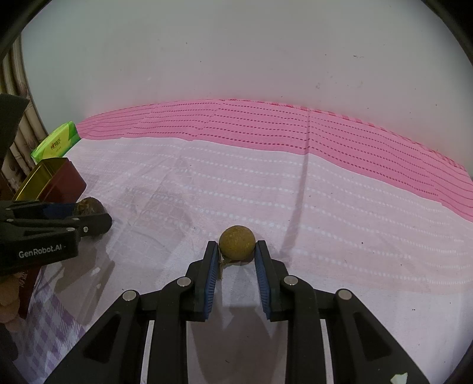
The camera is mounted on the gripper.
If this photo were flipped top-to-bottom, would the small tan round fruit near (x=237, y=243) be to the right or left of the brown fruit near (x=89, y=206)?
right
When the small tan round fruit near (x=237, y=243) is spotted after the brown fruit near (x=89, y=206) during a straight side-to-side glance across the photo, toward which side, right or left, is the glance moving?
right
